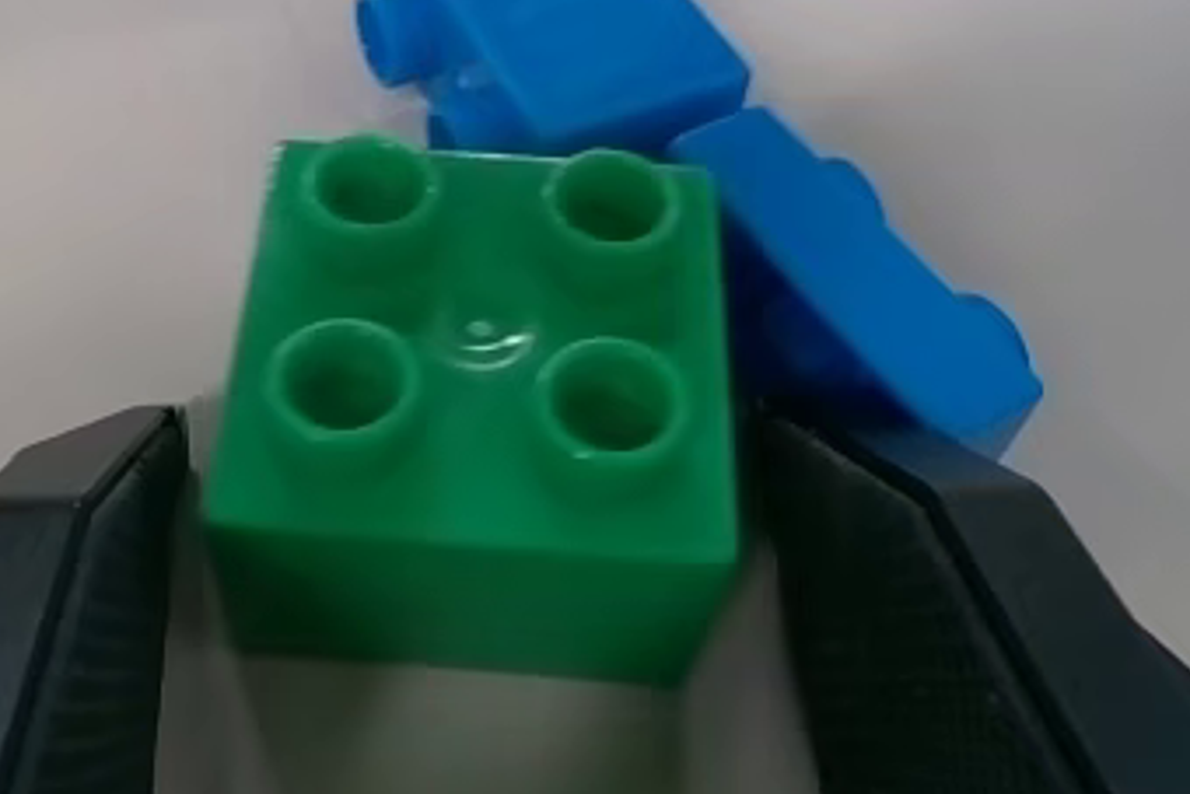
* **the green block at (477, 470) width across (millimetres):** 32
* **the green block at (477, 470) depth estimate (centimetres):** 8
